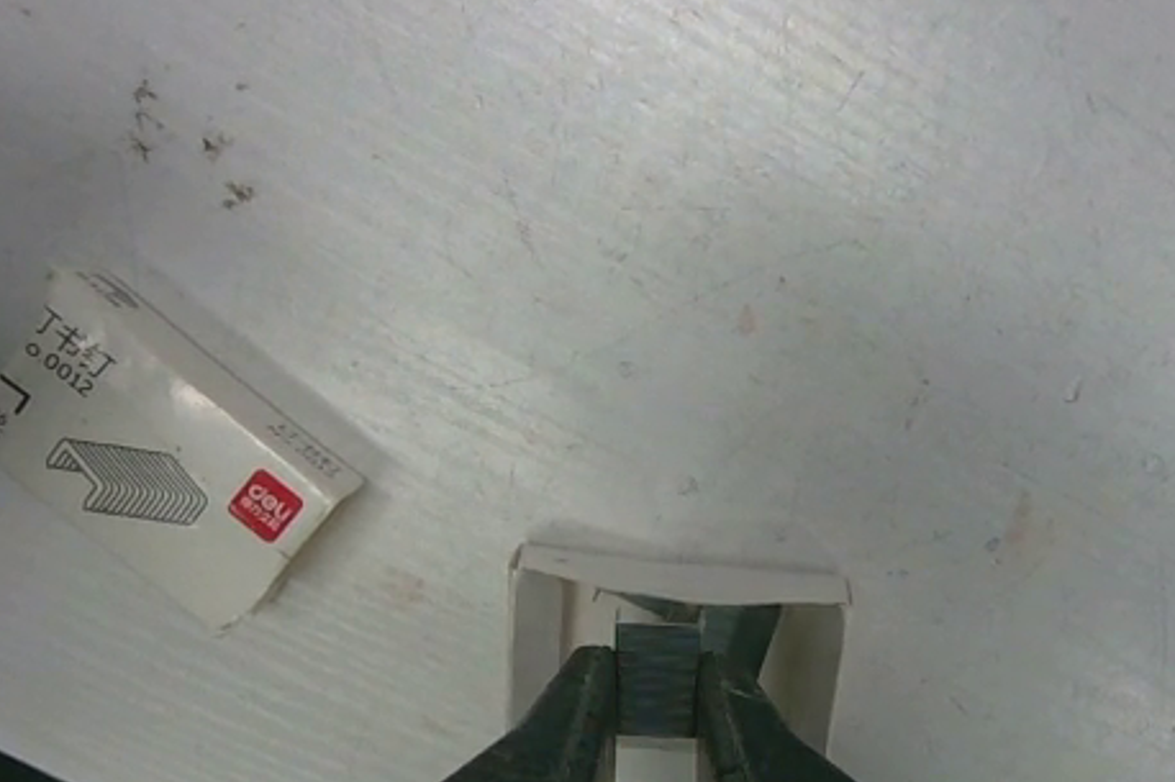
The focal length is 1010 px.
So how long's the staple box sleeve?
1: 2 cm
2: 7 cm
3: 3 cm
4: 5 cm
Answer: 4
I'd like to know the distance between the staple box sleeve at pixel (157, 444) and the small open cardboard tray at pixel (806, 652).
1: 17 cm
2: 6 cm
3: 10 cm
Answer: 3
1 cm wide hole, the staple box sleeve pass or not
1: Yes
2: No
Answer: 2
